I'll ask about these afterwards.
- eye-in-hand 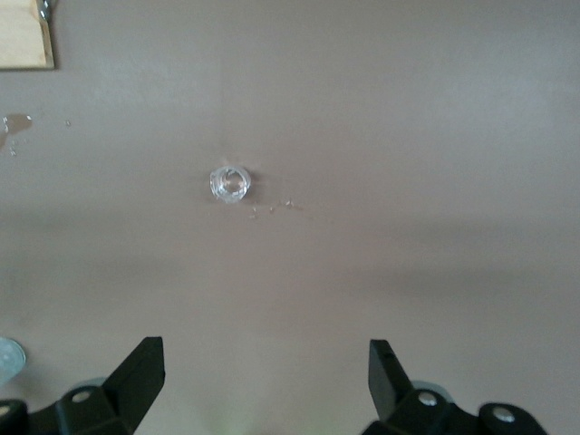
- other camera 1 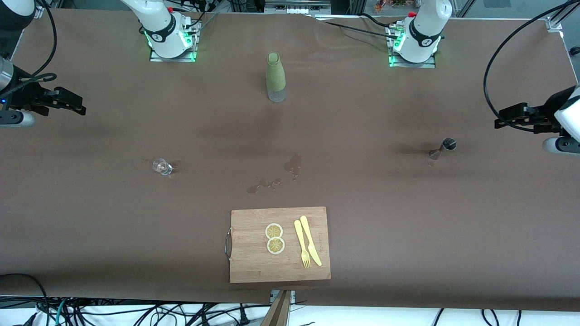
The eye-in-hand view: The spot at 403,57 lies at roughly 48.8 cm from the camera.
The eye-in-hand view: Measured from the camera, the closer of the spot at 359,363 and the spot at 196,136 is the spot at 196,136.
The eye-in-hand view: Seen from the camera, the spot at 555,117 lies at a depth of 50.1 cm.
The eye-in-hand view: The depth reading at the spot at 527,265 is 55.3 cm.
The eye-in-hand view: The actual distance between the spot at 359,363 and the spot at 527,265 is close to 31.5 cm.
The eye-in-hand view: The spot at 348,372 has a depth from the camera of 60.6 cm.
